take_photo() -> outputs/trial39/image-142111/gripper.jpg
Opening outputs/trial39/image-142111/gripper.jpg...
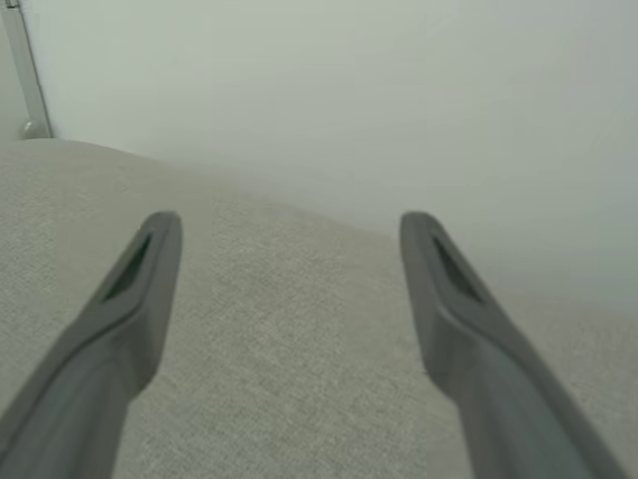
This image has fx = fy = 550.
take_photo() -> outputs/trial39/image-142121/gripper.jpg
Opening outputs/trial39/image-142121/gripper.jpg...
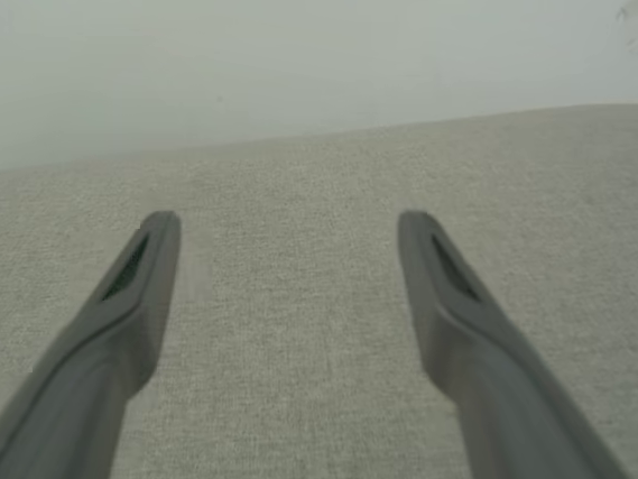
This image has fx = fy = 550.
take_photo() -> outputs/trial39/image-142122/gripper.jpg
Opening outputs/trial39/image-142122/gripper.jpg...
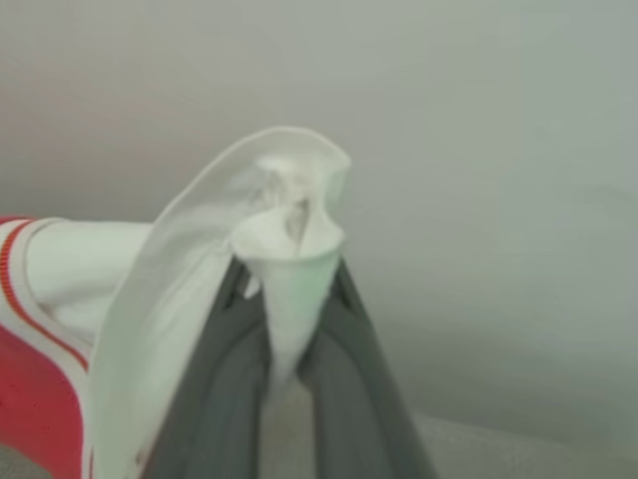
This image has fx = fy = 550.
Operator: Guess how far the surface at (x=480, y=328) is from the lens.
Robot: Its depth is about 0.447m.
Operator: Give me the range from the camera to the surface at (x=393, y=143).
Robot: Depth: 0.345m.
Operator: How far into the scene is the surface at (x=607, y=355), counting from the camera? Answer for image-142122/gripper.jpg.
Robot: It's 0.449m away.
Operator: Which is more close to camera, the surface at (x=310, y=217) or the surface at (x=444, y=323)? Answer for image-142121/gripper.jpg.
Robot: The surface at (x=444, y=323) is nearer.
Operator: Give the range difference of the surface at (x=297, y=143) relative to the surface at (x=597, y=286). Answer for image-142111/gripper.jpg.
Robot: Something like 0.113m.
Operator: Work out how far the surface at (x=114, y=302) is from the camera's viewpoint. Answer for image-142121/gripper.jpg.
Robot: 0.083m or so.
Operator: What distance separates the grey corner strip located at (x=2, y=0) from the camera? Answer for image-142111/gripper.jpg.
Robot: Roughly 0.787m.
